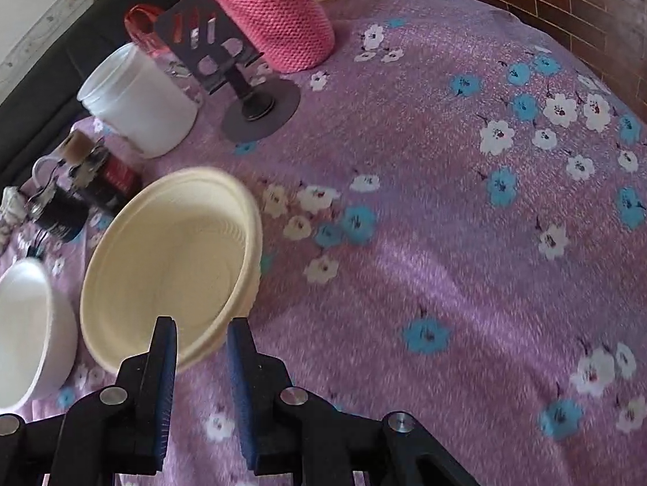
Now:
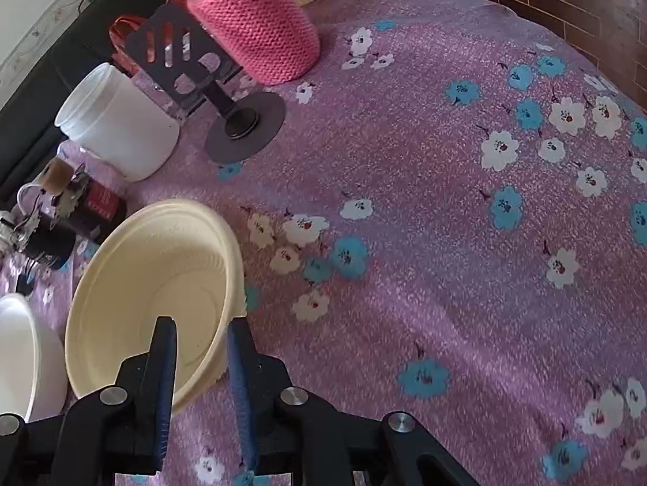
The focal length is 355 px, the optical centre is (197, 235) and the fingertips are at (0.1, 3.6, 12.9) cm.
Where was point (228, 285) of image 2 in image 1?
[248, 244]
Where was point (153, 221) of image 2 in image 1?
[172, 189]
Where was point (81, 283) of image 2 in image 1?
[99, 246]
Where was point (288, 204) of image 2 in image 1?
[302, 177]
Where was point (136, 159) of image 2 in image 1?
[154, 136]
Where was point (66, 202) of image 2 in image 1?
[84, 173]
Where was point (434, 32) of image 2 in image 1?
[441, 31]
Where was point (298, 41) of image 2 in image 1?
[315, 33]
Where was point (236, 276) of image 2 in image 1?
[255, 236]
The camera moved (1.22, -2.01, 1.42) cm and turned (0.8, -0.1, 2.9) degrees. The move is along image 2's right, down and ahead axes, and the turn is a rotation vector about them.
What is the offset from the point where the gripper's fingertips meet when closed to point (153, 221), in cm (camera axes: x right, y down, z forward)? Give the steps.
In image 1: (172, 189)
Lens distortion: small
With the camera's turn undone = (172, 189) rotated by (-0.8, 0.1, -2.9) degrees = (170, 195)
Parallax in y = 195 − 221 = -26 px
Pixels from centre = 195 − 235 = -40 px
Depth = (focal length × move down − pixels from centre × move ahead) ÷ parallax = (355 × (-2.01) − (-40) × 1.42) ÷ (-26) = (-713.55 − (-56.8)) ÷ (-26) = -656.75 ÷ (-26) = 25.3 cm
Right of the camera = (x − centre x) × depth ÷ focal length = (153 − 197) × 25.3 ÷ 355 = -3.1 cm
Down from the camera = (y − centre y) × depth ÷ focal length = (221 − 235) × 25.3 ÷ 355 = -1.0 cm
From the fingertips = (right, down, depth) − fingertips = (-3.1, -1.0, 25.3) − (0.1, 3.6, 12.9) = (-3.2, -4.6, 12.4) cm
Would the fingertips close on that exact spot? no
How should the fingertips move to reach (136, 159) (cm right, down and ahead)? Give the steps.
In image 1: (154, 136)
Lens distortion: too large to triangulate
Estimated depth ≈ 34.3 cm
Right of the camera ≈ -6.0 cm
Down from the camera ≈ -7.5 cm
From the fingertips = (right, down, depth) − fingertips = (-6.0, -7.5, 34.3) − (0.1, 3.6, 12.9) = (-6.1, -11.1, 21.4) cm
Would the fingertips close on that exact spot? no
